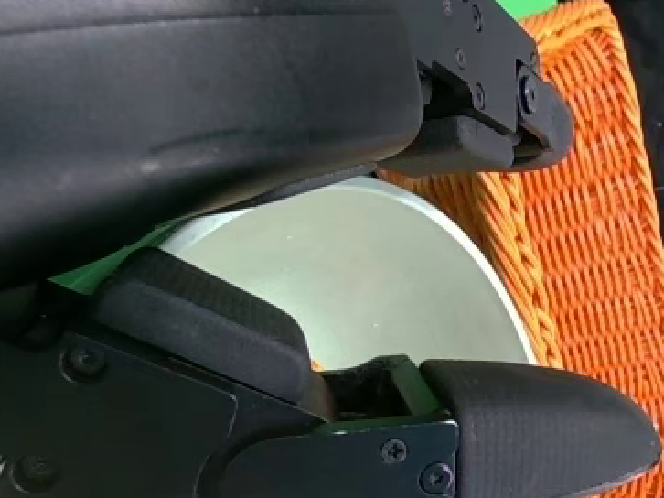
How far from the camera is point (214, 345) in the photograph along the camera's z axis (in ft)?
0.251

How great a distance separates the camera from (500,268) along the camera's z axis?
0.244m

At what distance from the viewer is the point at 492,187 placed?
0.243m

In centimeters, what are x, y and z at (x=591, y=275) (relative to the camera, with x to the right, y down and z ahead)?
(15.3, 1.5, 40.6)

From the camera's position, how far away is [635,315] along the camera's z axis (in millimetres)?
406

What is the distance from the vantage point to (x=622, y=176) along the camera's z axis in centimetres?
38.5

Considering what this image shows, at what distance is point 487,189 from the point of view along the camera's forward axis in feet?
0.795

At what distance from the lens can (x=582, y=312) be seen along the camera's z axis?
0.413 m

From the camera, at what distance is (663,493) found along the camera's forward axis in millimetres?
388

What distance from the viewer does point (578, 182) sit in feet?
1.279
